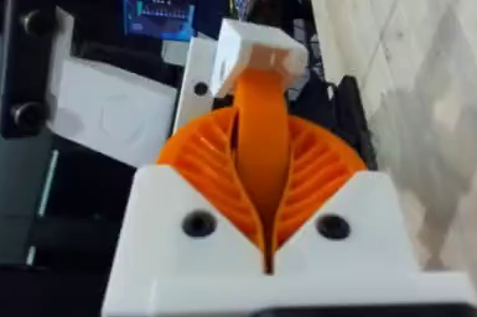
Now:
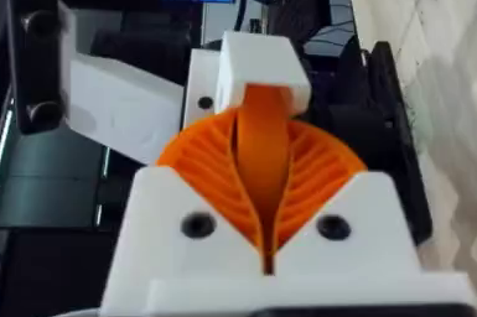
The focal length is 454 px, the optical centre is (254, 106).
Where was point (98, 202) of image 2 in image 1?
[31, 241]
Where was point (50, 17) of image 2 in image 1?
[47, 19]
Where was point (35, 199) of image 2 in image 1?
out of view
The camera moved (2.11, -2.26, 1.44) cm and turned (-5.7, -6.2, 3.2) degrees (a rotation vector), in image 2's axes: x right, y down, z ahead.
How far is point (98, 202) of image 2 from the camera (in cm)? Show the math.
Same point in image 1: (31, 241)
Lens distortion: small
Corrected for the turn = (31, 241) rotated by (5.7, 6.2, -3.2) degrees = (100, 198)
Parallax in y = 198 - 202 = -4 px, too small to triangulate
Depth ≈ 396.9 cm
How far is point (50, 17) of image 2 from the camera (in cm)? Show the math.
Same point in image 1: (47, 19)
Lens distortion: small
Corrected for the turn = (47, 19) rotated by (5.7, 6.2, -3.2) degrees = (94, -14)
Parallax in x = 94 - 50 = 44 px
Pixels from centre = 94 - 254 = -160 px
Depth = (focal length × move right - pixels from centre × move ahead) / parallax = (454 × 2.11 - (-160) × 1.44) / 44 = (957.94 - (-230.4)) / 44 = 1188.34 / 44 = 27.0 cm
